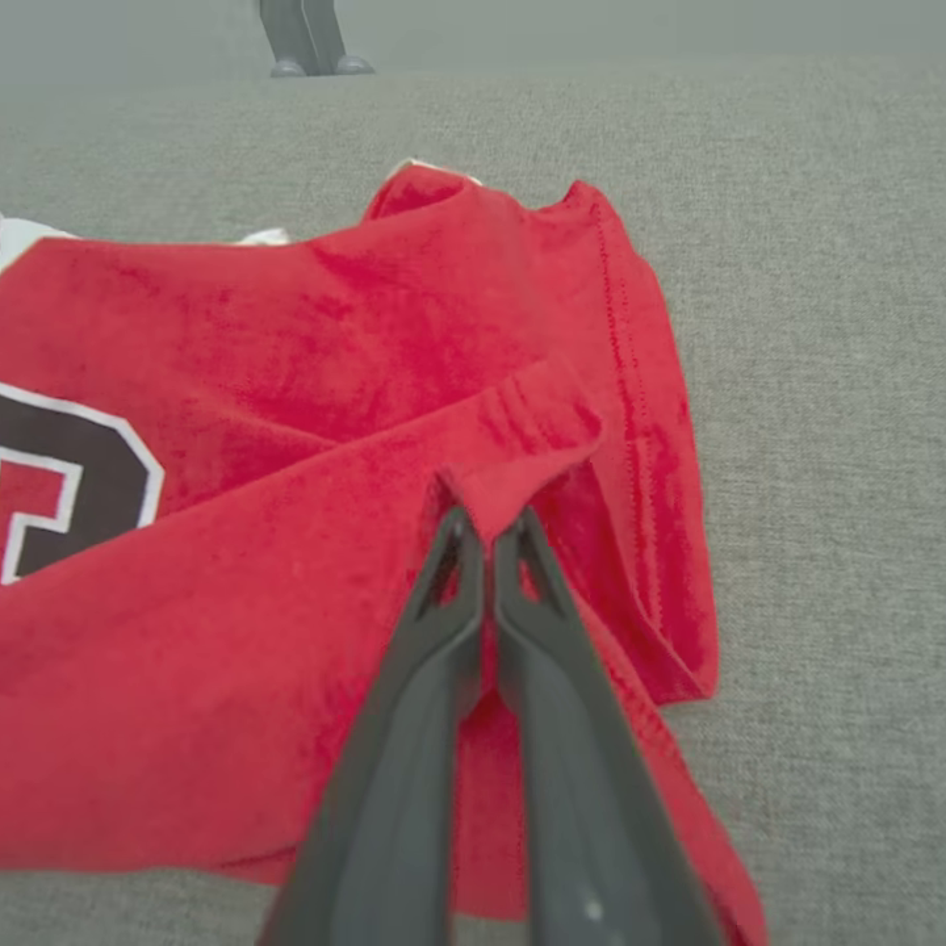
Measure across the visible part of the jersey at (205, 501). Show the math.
Actual size ≈ 14.1 cm
Edges: (177, 864), (225, 246)
Apparent size = √((225 - 177)² + (864 - 246)²) = 620 px
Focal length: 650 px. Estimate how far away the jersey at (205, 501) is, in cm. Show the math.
Distance from the camera = focal length × actual size / apparent size = 650 × 14.1 / 620 = 14.8 cm
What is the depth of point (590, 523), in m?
0.139
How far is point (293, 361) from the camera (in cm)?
16.3
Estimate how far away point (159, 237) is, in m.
0.253
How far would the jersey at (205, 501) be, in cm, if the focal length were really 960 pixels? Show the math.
Distance from the camera = focal length × actual size / apparent size = 960 × 14.1 / 620 = 21.8 cm
